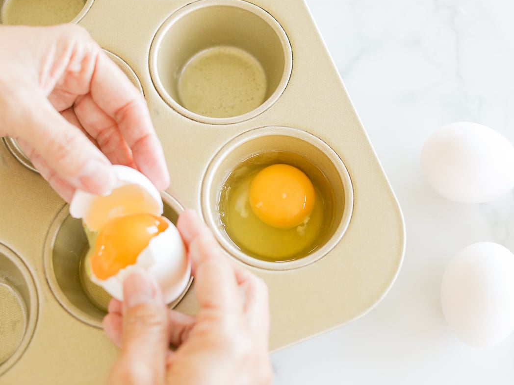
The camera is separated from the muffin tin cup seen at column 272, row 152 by 13.6 in.
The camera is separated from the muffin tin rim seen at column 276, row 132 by 13.0 in.
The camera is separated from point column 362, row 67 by 15.4 in.
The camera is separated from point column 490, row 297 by 12.5 in.
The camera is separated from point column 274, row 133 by 13.0 in.
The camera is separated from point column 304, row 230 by 13.6 in.
